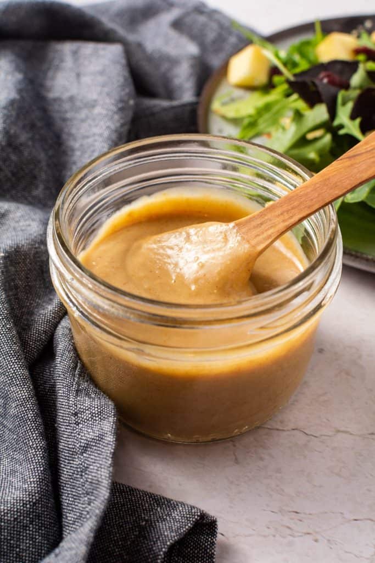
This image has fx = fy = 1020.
- Which is more close to camera, the diced mango piece at (336, 47) or the clear glass jar at (189, 339)?
= clear glass jar
- Any idea how wide the clear glass jar at (189, 339) is? (in cm)
= 8.3
- How far off is the diced mango piece at (336, 47) from the arugula leaf at (248, 102)? (in cm)
= 4.9
